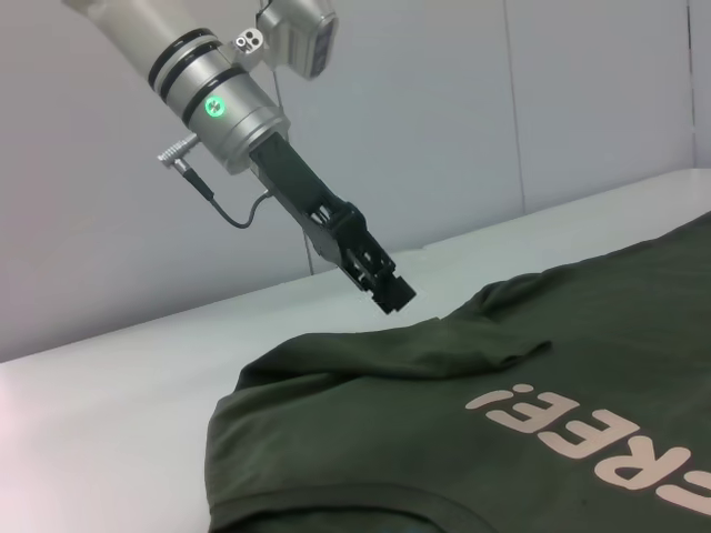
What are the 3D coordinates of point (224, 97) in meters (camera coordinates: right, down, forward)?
(-0.086, -0.107, 0.423)

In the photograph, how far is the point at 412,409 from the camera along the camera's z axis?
0.452 m

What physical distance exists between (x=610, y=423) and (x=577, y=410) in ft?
0.086

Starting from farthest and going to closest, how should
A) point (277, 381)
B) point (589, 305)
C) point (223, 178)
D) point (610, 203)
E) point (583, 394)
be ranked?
point (610, 203)
point (223, 178)
point (589, 305)
point (277, 381)
point (583, 394)

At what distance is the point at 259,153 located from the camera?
42.3 centimetres

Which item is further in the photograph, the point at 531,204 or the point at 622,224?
the point at 531,204

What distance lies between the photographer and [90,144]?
792 mm

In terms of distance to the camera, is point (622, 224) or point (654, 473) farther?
point (622, 224)

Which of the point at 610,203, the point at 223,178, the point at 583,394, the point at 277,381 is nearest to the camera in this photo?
the point at 583,394

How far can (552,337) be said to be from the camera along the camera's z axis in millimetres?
542

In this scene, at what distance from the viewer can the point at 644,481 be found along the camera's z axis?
336 millimetres

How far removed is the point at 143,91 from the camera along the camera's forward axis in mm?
809

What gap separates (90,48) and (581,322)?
2.017 feet

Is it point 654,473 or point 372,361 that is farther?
point 372,361

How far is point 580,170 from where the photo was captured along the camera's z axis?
1.137 metres

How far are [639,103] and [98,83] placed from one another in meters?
0.876

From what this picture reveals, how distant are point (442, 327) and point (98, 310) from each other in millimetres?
459

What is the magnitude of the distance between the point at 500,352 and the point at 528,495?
0.187 m

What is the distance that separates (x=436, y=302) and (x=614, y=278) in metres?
0.177

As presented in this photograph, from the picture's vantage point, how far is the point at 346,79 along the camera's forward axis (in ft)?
3.035

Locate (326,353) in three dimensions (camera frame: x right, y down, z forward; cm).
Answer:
(-2.9, 6.9, 54.3)

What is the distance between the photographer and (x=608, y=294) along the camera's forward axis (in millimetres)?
622

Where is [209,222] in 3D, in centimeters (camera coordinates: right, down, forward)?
(-19.6, -5.9, 86.8)
